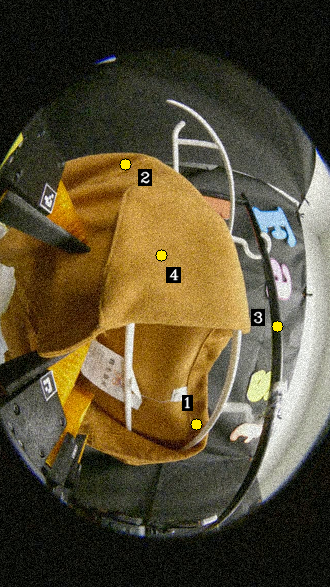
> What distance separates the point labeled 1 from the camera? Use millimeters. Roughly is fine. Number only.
117
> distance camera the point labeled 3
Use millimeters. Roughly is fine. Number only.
137
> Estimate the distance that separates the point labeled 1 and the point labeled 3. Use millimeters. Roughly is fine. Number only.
140
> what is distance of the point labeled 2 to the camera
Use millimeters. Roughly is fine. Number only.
90
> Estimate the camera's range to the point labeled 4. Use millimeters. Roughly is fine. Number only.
72
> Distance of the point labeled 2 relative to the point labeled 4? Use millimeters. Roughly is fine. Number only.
87
